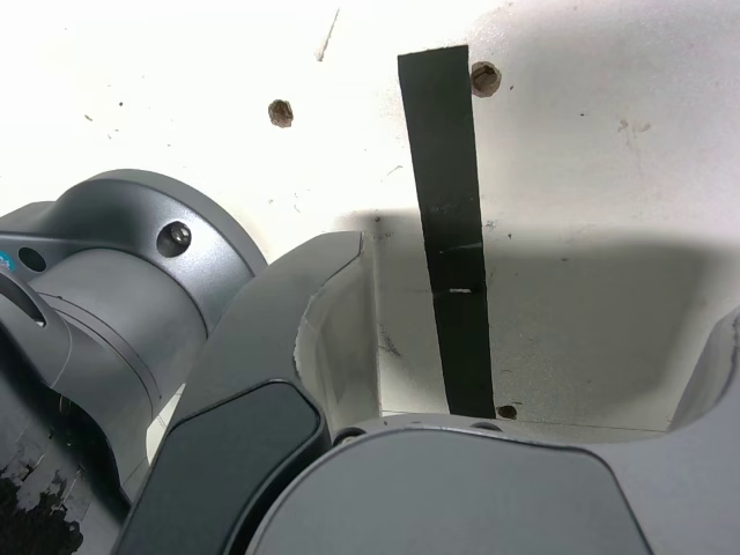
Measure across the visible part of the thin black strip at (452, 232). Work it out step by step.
Actual size ~ 1.9 cm
Edges: (424, 235), (481, 230)
Size in pixels = sqrt((481 - 424)**2 + (235 - 230)**2) = 57 px
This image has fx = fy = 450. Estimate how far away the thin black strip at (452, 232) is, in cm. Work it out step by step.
Depth = focal length * actual size / size in pixels = 450 * 1.9 / 57 = 15.0 cm
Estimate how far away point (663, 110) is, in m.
0.119
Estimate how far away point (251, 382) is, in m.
0.075
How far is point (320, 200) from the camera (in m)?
0.160
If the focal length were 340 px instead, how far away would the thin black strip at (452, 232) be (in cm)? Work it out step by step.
Depth = focal length * actual size / size in pixels = 340 * 1.9 / 57 = 11.3 cm
